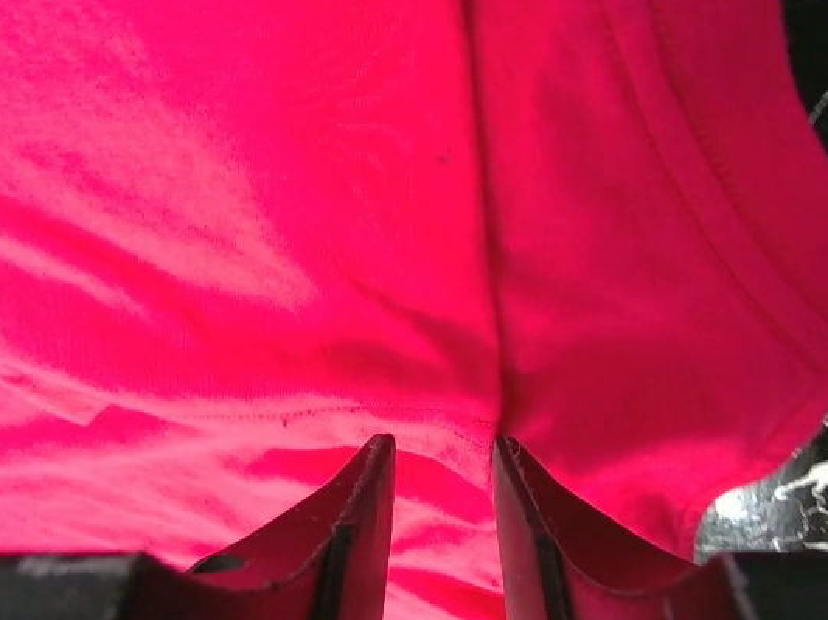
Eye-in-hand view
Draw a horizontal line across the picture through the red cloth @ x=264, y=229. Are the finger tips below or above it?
below

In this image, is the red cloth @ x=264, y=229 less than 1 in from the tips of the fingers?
no

